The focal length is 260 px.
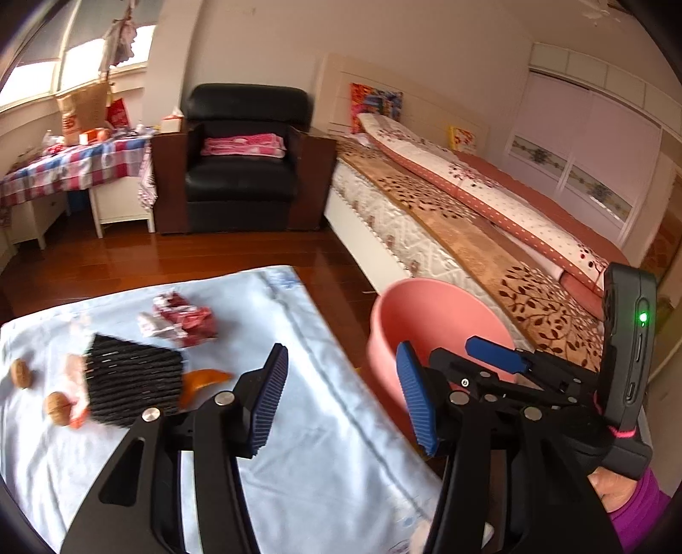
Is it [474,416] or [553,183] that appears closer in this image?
[474,416]

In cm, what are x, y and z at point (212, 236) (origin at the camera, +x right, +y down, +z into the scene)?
(-67.2, -23.0, 123.5)

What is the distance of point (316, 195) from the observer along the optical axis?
4.356ft

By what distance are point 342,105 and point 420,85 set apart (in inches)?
27.67

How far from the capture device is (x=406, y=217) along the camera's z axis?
0.843 meters

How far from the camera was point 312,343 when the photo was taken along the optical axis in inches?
11.55

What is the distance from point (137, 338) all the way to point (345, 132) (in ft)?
5.962

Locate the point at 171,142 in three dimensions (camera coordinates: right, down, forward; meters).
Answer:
(-0.754, -0.610, 0.854)

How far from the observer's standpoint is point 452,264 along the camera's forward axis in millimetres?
680

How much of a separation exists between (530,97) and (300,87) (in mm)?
2612

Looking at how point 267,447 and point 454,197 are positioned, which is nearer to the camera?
point 267,447

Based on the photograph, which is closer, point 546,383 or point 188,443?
point 188,443

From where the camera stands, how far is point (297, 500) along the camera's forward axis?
162mm

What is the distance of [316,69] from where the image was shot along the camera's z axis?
1399 millimetres

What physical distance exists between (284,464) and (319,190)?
4.245 ft

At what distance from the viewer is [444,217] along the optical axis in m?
0.753

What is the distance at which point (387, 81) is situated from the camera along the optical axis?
4.877 feet

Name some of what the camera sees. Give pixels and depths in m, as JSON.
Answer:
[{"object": "crumpled red wrapper", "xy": [183, 322], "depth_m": 0.240}, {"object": "cloth-covered tabletop", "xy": [341, 448], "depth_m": 0.210}]
